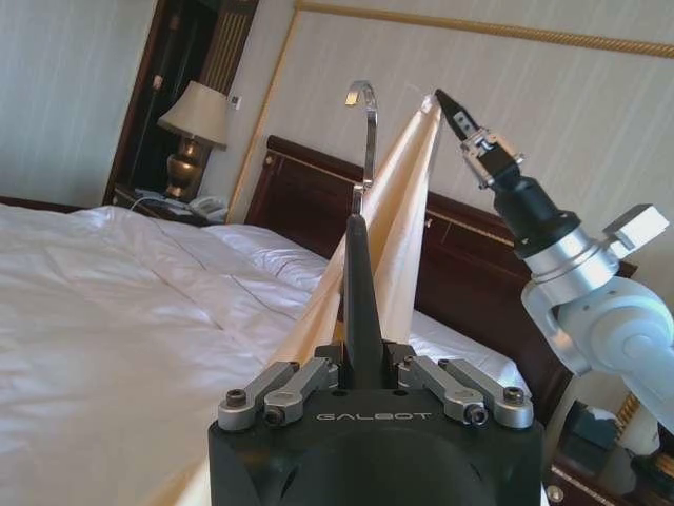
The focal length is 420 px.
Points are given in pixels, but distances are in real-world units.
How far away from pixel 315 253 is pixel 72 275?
131.8 centimetres

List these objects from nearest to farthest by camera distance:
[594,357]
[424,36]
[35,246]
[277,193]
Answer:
[594,357] < [35,246] < [424,36] < [277,193]

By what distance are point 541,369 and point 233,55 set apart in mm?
2633

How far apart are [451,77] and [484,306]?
1096 millimetres

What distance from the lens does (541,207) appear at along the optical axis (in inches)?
15.82

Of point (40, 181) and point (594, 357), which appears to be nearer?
point (594, 357)

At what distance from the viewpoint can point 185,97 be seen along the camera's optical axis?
251.6cm

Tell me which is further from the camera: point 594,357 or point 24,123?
point 24,123

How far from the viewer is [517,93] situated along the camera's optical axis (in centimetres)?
182.2

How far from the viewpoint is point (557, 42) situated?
1747 mm

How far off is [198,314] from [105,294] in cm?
24.2

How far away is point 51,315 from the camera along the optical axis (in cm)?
89.4

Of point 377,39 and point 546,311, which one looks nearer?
point 546,311

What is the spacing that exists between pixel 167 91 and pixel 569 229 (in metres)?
3.748

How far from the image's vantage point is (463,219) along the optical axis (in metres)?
1.852

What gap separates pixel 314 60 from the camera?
95.78 inches

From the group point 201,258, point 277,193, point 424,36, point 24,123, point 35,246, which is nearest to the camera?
point 35,246

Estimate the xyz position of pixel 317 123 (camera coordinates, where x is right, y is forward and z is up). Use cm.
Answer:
(-12.5, 239.4, 77.8)

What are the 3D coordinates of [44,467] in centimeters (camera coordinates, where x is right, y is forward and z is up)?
(-40.4, 56.5, -28.7)

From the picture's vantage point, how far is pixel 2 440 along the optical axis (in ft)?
1.907

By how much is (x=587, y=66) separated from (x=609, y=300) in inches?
67.93

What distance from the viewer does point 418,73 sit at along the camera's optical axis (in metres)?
2.074

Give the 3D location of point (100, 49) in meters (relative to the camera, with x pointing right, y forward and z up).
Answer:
(-1.842, 3.171, 1.618)
